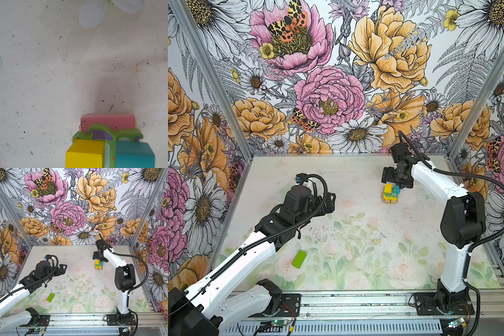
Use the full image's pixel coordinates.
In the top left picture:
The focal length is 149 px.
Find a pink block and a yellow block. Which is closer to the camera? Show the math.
Pink block: pixel (108, 121), depth ≈ 16.3 cm
Yellow block: pixel (84, 165), depth ≈ 11.9 cm
Depths: 11.9 < 16.3
Closer to the camera: yellow block
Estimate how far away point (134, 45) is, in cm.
19.8
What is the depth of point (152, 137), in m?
0.204
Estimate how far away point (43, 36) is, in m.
0.209
